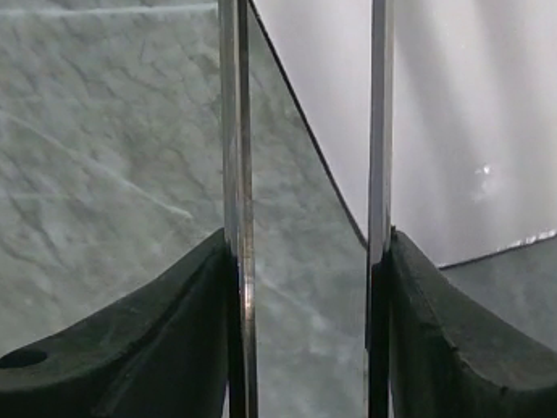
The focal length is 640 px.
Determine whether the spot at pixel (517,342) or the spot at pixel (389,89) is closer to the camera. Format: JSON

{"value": "spot at pixel (517,342)"}

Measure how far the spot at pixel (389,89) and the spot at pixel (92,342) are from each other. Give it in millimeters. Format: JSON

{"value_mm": 156}

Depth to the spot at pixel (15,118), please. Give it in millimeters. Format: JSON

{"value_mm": 261}

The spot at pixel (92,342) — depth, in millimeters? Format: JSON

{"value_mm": 86}

